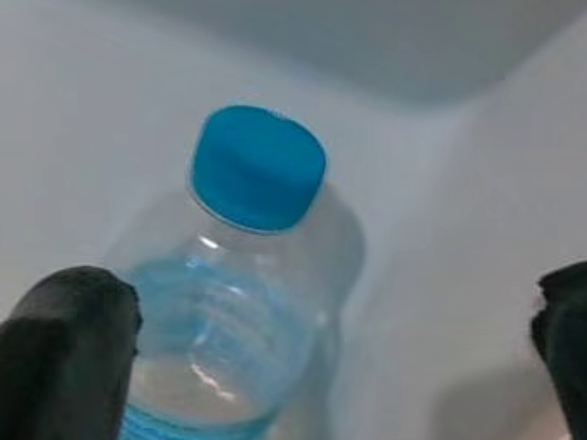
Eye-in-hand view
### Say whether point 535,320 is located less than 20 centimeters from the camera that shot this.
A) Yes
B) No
A)

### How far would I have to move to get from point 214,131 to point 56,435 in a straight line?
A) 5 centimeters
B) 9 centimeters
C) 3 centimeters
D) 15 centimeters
B)

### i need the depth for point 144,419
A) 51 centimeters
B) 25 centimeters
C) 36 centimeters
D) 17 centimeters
D)

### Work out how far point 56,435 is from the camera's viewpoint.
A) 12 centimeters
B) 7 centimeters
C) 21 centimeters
B)

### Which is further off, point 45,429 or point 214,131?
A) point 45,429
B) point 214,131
B)

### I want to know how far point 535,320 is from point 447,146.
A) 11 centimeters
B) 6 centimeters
A)

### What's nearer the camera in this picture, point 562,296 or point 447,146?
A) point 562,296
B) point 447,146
A)

